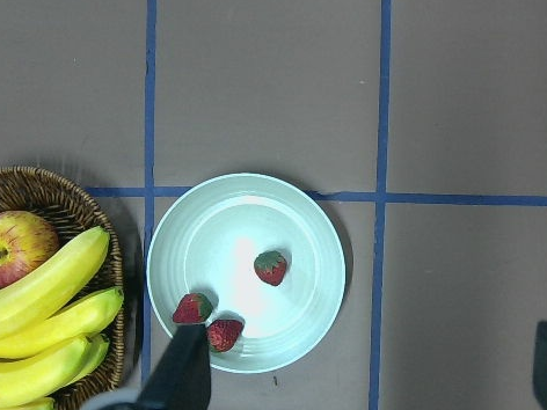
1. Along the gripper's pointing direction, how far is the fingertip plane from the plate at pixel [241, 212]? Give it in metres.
Close to 0.380 metres.
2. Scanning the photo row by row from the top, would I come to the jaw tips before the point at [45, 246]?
No.
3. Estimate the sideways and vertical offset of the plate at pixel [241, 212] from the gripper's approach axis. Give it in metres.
It's 0.110 metres to the left and 0.049 metres down in the gripper's frame.
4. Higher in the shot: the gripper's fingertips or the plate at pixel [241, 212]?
In the shot, the plate at pixel [241, 212] appears higher than the gripper's fingertips.
